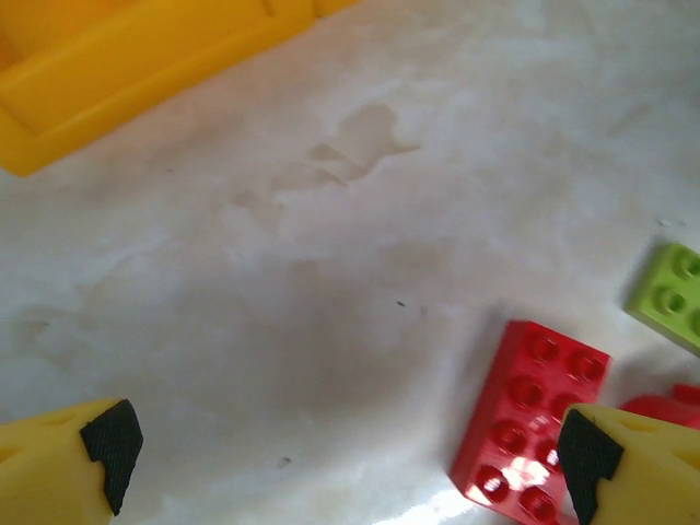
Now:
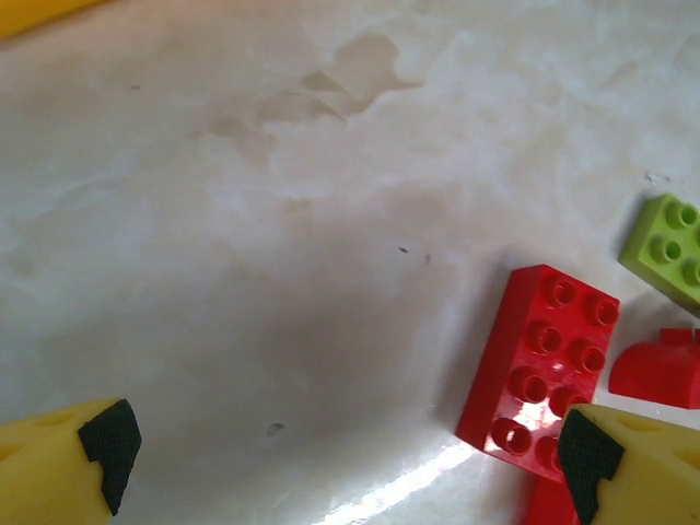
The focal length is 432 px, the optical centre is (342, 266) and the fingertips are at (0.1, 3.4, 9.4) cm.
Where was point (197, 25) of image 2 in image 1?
[220, 112]
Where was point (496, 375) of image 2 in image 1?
[481, 425]
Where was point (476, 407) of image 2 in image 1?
[466, 453]
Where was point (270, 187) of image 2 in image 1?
[280, 250]
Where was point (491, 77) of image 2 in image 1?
[489, 133]
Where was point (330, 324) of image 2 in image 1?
[333, 371]
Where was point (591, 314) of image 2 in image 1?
[575, 371]
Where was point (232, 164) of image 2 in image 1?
[248, 231]
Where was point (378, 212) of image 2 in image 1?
[378, 269]
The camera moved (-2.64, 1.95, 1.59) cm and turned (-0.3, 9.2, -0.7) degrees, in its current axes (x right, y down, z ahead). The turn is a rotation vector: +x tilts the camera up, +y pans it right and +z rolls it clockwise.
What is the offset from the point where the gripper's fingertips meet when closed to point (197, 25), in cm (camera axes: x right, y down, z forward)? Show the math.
Same point in image 1: (220, 112)
Lens distortion: small
With the camera's turn undone = (220, 112) rotated by (0.3, -9.2, 0.7) degrees = (143, 98)
Disparity in y = 98 − 25 = 73 px
Pixels from centre = 98 − 266 = -168 px
Depth = (focal length × move down − pixels from centre × move ahead) / disparity = (432 × 1.95 − (-168) × 1.59) / 73 = (842.4 − (-267.12)) / 73 = 1109.52 / 73 = 15.2 cm
Right of the camera ≈ -5.2 cm
Down from the camera ≈ -8.6 cm
Offset = (right, down, depth) − fingertips = (-5.2, -8.6, 15.2) − (0.1, 3.4, 9.4) = (-5.3, -12.0, 5.8) cm
Between the fingers? no
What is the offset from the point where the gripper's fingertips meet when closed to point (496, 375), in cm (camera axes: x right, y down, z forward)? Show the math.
Same point in image 1: (481, 425)
Lens distortion: small
With the camera's turn undone = (481, 425) rotated by (0.3, -9.2, 0.7) degrees = (406, 418)
Disparity in x = 406 − 496 = -90 px
Pixels from centre = 406 − 342 = 64 px
Depth = (focal length × move right − pixels from centre × move ahead) / disparity = (432 × (-2.64) − 64 × 1.59) / (-90) = (-1140.48 − 101.76) / (-90) = -1242.24 / (-90) = 13.8 cm
Right of the camera = (x − centre x) × depth / focal length = (496 − 342) × 13.8 / 432 = 4.9 cm
Down from the camera = (y − centre y) × depth / focal length = (375 − 266) × 13.8 / 432 = 3.5 cm
Offset = (right, down, depth) − fingertips = (4.9, 3.5, 13.8) − (0.1, 3.4, 9.4) = (4.8, 0.1, 4.4) cm
Between the fingers? no
